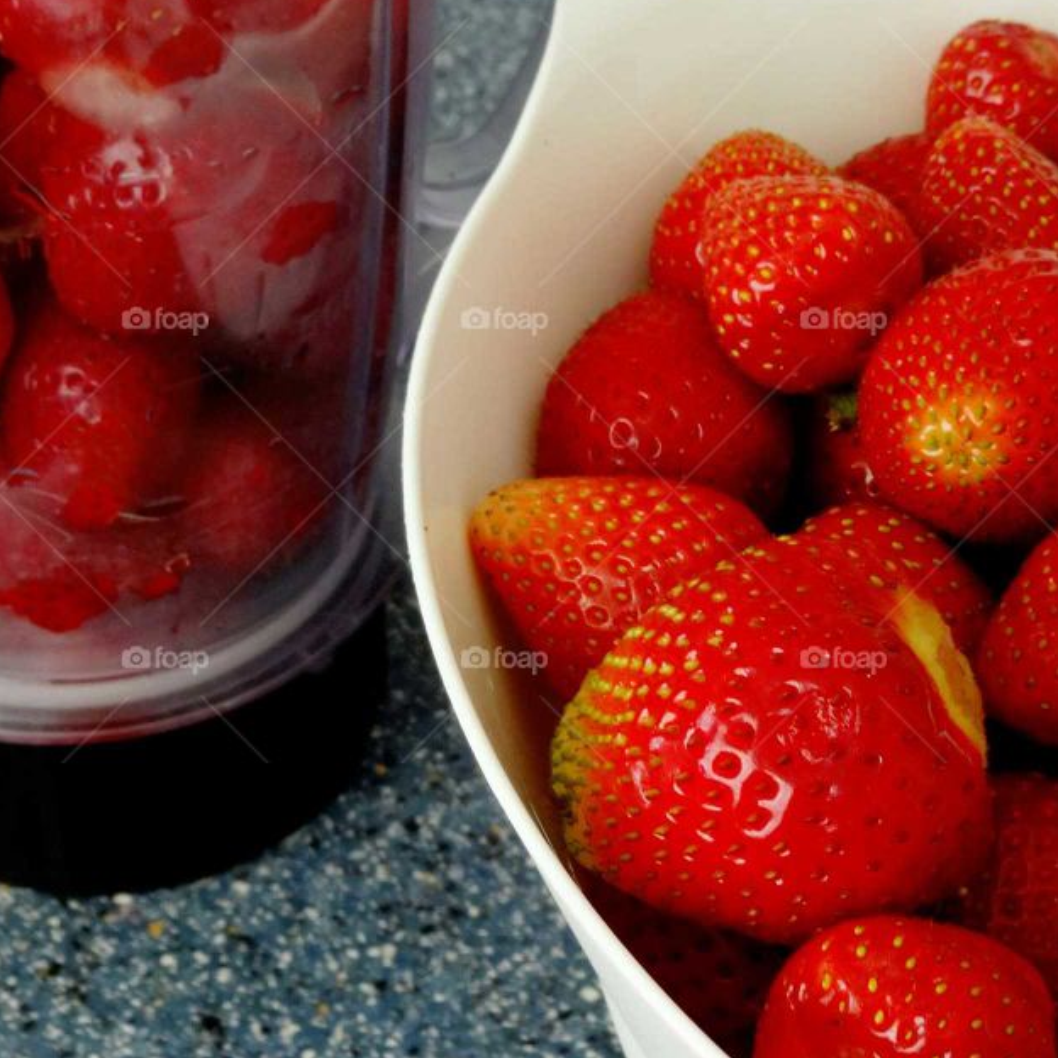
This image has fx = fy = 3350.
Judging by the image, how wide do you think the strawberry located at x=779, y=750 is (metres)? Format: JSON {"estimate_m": 0.052}
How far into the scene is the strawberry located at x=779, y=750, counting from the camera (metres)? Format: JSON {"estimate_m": 0.432}
